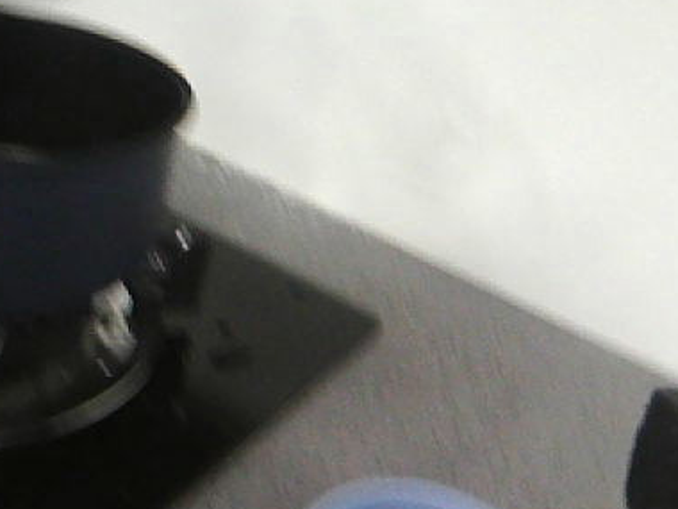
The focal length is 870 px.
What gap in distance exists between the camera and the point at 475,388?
49.9cm

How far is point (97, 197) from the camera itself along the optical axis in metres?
0.344

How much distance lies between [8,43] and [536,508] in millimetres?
347

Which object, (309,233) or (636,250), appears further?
(309,233)

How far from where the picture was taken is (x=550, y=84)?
52.4 cm

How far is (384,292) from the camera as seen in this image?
0.557 metres

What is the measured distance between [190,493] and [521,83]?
310 mm

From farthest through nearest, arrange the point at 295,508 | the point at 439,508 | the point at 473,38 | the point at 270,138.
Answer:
the point at 270,138 → the point at 473,38 → the point at 295,508 → the point at 439,508

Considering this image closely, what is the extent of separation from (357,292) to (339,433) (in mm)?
125

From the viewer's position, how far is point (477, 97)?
55.0cm

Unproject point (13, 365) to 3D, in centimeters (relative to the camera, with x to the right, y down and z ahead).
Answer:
(-14.7, 5.0, 39.7)

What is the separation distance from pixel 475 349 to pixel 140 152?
261mm

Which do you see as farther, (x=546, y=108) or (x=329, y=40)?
(x=329, y=40)

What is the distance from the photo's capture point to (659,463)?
3.84 inches

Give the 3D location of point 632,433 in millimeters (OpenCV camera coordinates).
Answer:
(162, 98, 492)

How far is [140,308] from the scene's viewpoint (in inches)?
18.23

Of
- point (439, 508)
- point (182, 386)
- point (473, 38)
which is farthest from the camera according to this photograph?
point (473, 38)

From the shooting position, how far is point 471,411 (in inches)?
19.03

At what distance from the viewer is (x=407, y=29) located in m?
0.555

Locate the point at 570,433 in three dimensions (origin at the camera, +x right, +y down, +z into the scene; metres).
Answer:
(0.125, 0.097, 0.483)

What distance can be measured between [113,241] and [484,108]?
27.5 cm

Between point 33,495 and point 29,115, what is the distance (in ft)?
0.639

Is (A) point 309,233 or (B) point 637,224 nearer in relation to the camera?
(B) point 637,224
